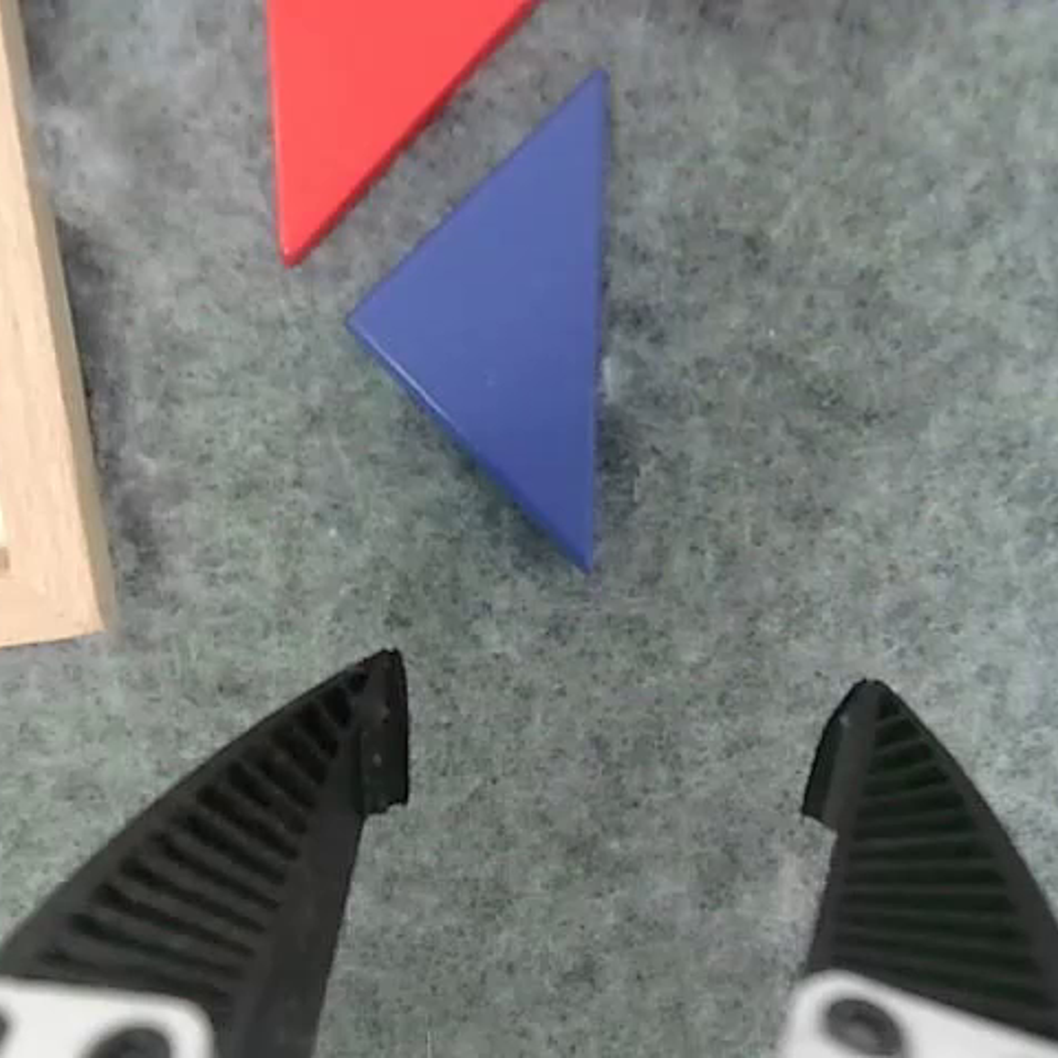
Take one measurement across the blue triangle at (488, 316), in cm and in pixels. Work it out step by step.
Actual size ≈ 3.3 cm
Endpoints: (354, 312), (600, 320)
Size in the image = sqrt((600 - 354)^2 + (320 - 312)^2) = 246 px
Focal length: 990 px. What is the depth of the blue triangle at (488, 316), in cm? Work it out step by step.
Depth = focal length * actual size / size in the image = 990 * 3.3 / 246 = 13.3 cm
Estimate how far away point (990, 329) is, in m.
0.150
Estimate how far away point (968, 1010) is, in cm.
7.7
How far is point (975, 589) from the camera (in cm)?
15.4
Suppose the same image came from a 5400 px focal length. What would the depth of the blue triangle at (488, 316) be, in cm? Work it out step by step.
Depth = focal length * actual size / size in the image = 5400 * 3.3 / 246 = 72.4 cm
